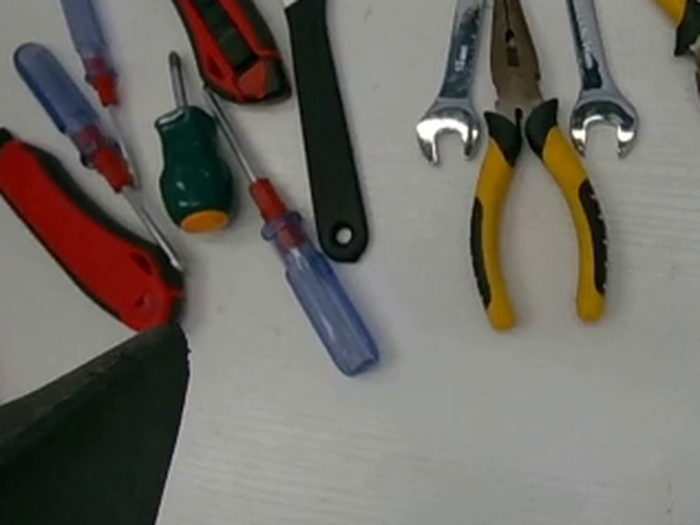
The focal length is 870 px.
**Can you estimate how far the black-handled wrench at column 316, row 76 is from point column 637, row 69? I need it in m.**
They're about 0.149m apart.

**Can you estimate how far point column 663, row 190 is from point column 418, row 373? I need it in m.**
They're about 0.134m apart.

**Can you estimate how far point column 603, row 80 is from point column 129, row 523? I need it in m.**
They're about 0.297m apart.

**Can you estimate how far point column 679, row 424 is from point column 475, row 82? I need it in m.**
They're about 0.173m apart.

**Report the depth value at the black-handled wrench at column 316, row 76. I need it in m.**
It's 0.413m away.

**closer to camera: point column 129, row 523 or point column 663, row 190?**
The closer one is point column 129, row 523.

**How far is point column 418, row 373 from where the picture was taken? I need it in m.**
It's 0.389m away.

